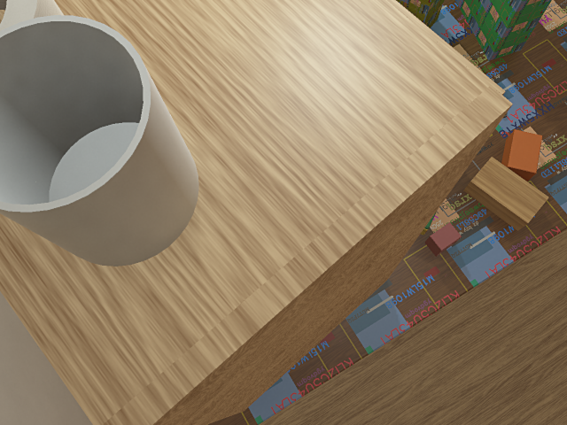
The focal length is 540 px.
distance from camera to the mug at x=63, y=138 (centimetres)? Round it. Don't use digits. thirty-one centimetres
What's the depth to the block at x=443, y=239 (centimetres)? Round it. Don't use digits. eighty-one centimetres
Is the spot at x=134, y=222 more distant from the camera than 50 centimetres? no
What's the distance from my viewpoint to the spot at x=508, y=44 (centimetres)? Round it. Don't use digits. ninety-one centimetres
